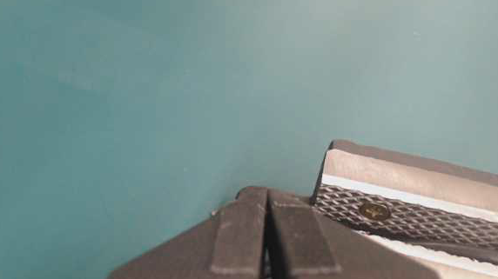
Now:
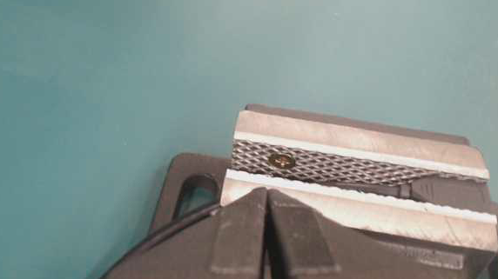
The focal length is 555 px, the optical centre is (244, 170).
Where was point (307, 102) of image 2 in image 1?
[389, 134]
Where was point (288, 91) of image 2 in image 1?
[367, 119]
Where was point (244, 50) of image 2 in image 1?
[318, 70]
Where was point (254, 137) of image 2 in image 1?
[345, 183]
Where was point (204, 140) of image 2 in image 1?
[273, 171]
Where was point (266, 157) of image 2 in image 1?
[356, 206]
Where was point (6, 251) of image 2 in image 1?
out of view
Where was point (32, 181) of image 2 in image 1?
[83, 207]
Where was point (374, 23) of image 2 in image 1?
[463, 46]
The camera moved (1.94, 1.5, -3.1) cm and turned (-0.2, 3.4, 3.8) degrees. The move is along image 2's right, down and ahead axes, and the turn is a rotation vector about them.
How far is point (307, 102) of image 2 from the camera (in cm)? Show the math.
Same point in image 1: (389, 134)
Lens distortion: small
With the camera's turn undone = (389, 134) rotated by (0.2, -3.4, -3.8) degrees = (352, 124)
Shift in x = 352 − 307 = 45 px
Pixels from centre = 352 − 244 = 108 px
Depth = (focal length × move right − pixels from centre × move ahead) ÷ shift = (555 × 1.94 − 108 × (-3.1)) ÷ 45 = (1076.7 − (-334.8)) ÷ 45 = 1411.5 ÷ 45 = 31.4 cm
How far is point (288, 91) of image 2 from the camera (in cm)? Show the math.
Same point in image 1: (367, 119)
Lens distortion: small
With the camera's turn undone = (367, 119) rotated by (0.2, -3.4, -3.8) degrees = (329, 111)
Shift in x = 329 − 288 = 41 px
Pixels from centre = 329 − 244 = 85 px
Depth = (focal length × move right − pixels from centre × move ahead) ÷ shift = (555 × 1.94 − 85 × (-3.1)) ÷ 41 = (1076.7 − (-263.5)) ÷ 41 = 1340.2 ÷ 41 = 32.7 cm
